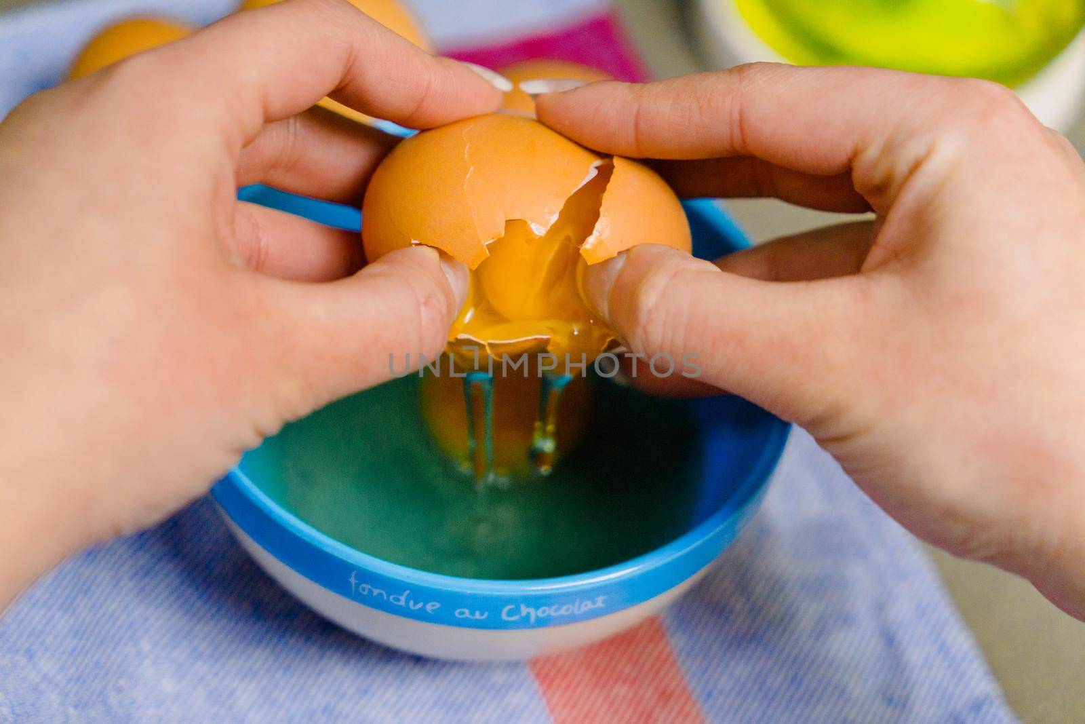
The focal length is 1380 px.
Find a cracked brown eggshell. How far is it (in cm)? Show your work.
Position in the image: (504, 189)
Edges: (368, 189), (677, 199)
Apparent size = √((677 - 368)² + (199 - 189)²) = 309 px
Real size ≈ 5.4 cm
Distance = focal length × real size / apparent size = 1380 × 5.4 / 309 = 24.1 cm
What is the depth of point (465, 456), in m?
0.29
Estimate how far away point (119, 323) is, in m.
0.19
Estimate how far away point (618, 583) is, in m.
0.23
